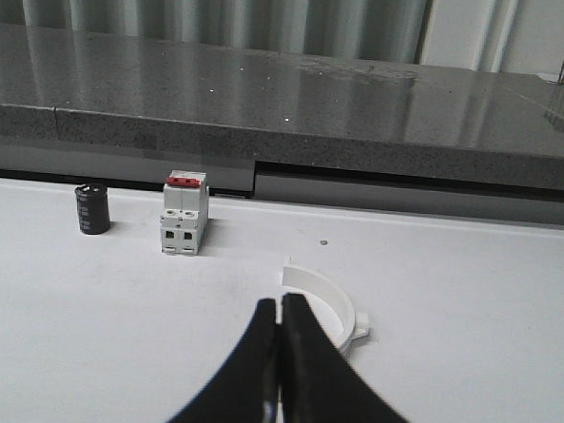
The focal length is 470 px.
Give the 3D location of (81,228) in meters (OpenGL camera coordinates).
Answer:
(-0.208, -0.018, -0.488)

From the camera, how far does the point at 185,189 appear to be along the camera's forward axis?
1.486ft

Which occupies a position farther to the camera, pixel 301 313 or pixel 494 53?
pixel 494 53

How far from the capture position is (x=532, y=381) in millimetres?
359

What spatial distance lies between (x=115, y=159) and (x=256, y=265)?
0.235 meters

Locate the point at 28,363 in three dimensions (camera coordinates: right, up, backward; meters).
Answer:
(-0.179, -0.107, -0.334)

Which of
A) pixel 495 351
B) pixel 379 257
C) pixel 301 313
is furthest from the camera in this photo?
pixel 379 257

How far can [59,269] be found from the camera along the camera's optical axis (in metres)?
0.432

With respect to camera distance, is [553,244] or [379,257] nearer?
[379,257]

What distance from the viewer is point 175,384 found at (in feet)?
1.075

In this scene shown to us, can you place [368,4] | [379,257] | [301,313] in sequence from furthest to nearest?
1. [368,4]
2. [379,257]
3. [301,313]

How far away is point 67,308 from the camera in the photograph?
15.25 inches

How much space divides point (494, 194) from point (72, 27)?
37.10 inches

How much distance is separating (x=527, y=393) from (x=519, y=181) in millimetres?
284

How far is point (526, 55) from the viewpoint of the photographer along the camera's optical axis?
108.2 centimetres

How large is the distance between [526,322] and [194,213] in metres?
0.320

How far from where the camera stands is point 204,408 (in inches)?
2.73

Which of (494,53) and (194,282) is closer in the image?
(194,282)

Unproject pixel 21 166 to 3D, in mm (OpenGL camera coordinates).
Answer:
(-323, 55, -583)

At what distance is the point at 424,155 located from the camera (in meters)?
0.543

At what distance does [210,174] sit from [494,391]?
380 millimetres

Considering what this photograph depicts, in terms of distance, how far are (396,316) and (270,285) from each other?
0.116 meters

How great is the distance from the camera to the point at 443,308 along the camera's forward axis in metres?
0.430
